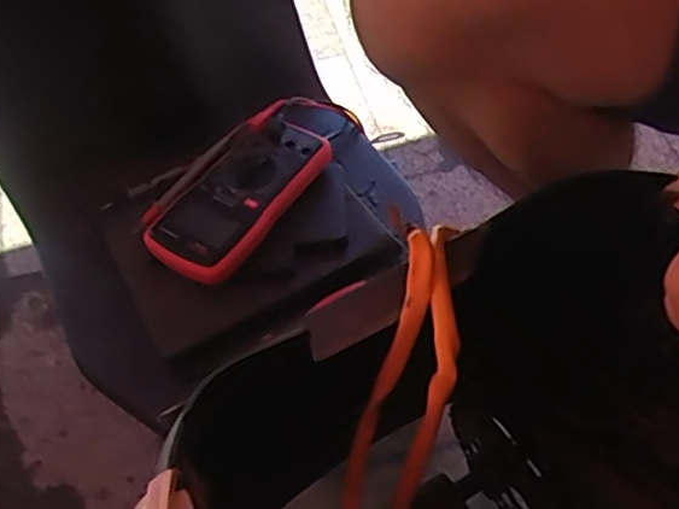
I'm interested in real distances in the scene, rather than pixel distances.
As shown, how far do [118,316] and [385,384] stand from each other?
392 mm

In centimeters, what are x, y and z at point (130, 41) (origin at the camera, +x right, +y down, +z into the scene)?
(-20.4, -20.9, 70.0)

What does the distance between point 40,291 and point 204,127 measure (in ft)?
1.052

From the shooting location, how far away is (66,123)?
29.66 inches

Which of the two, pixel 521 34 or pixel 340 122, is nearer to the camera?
pixel 521 34

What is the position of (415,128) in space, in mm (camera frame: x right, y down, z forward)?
(120, -199, 1140)

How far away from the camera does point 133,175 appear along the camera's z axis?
90.7 cm

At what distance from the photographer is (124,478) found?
0.843 metres

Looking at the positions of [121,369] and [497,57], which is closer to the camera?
[497,57]

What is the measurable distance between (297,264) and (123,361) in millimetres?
171

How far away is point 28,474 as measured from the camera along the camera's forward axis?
846 millimetres

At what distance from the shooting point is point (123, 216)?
697 millimetres

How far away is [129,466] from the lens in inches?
33.39

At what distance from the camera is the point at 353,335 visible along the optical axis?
1.015 ft

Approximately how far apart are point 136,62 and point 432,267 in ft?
1.775

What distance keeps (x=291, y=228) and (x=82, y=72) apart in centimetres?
26.3

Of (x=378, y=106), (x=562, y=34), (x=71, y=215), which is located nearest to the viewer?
(x=562, y=34)

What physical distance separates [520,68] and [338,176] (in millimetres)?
385

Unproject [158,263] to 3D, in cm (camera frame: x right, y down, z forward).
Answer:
(-16.3, 0.8, 64.6)

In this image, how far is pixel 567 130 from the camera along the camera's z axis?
0.387 m

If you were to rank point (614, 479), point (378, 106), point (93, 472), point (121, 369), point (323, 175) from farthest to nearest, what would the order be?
point (378, 106) → point (93, 472) → point (323, 175) → point (121, 369) → point (614, 479)

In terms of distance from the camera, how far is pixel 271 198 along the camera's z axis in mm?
628

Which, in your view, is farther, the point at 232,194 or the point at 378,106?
the point at 378,106
